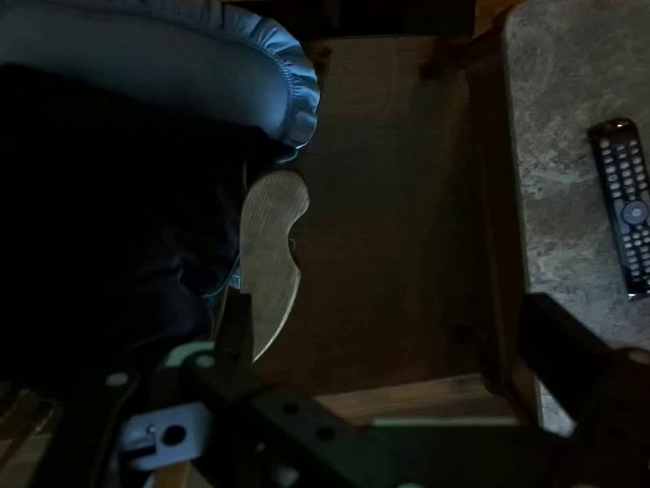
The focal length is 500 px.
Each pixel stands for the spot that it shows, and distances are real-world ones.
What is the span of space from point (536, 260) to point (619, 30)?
0.869 feet

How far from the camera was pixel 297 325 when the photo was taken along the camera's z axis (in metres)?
1.219

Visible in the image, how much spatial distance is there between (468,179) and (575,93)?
57.8 cm

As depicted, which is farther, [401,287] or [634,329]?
[401,287]

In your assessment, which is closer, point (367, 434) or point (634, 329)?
point (367, 434)

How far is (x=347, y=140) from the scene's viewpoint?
3.674 feet

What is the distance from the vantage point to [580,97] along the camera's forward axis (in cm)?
57.5

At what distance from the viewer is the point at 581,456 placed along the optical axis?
0.252 feet

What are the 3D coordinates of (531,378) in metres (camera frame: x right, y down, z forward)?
(0.272, 0.178, 0.674)

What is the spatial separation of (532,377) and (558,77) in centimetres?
37.7

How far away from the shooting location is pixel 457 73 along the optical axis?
3.614ft

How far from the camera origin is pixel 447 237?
1173mm

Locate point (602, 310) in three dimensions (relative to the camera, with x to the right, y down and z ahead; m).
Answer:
(0.337, 0.082, 0.627)

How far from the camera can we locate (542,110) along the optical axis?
57.9 centimetres

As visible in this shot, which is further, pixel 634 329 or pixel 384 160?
pixel 384 160

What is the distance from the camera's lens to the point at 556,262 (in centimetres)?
61.5

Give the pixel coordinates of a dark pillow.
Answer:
[82,230]

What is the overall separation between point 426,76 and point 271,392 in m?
1.100
